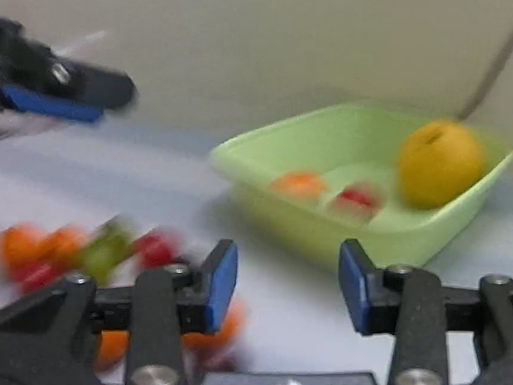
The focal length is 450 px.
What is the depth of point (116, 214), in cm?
35.1
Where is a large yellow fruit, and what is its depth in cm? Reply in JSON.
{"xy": [440, 163], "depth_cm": 29.8}
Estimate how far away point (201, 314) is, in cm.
9.0
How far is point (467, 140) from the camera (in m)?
0.303
